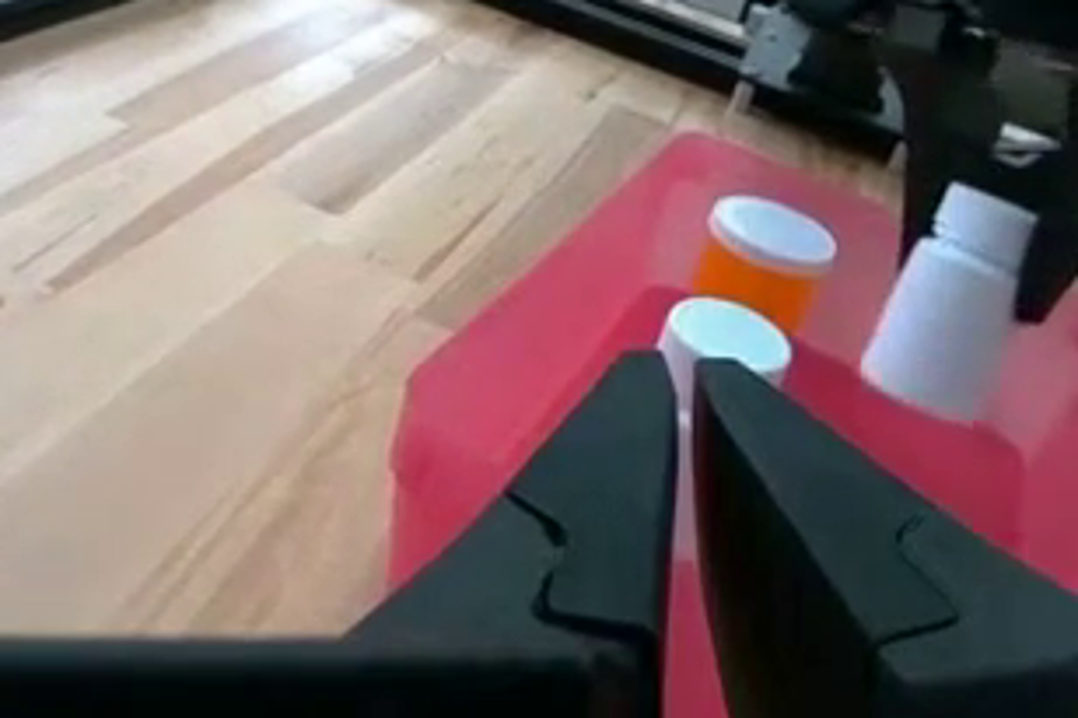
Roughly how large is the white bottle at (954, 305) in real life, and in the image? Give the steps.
True span ≈ 6.7 cm
Edges: (915, 404), (996, 202)
Span in pixels = √((996 - 915)² + (404 - 202)²) = 218 px
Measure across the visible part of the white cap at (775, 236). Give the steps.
True span ≈ 4.4 cm
Edges: (711, 215), (834, 256)
Span in pixels = √((834 - 711)² + (256 - 215)²) = 130 px
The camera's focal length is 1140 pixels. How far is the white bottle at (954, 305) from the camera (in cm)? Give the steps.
Distance from the camera = focal length · true span / span in pixels = 1140 · 6.7 / 218 = 35.0 cm
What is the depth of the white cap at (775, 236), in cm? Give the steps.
Distance from the camera = focal length · true span / span in pixels = 1140 · 4.4 / 130 = 38.6 cm
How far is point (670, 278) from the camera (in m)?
0.454
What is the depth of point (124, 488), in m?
0.302
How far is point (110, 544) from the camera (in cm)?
28.5
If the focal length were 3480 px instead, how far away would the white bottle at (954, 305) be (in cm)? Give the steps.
Distance from the camera = focal length · true span / span in pixels = 3480 · 6.7 / 218 = 107.0 cm
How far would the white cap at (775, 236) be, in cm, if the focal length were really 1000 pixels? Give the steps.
Distance from the camera = focal length · true span / span in pixels = 1000 · 4.4 / 130 = 33.8 cm
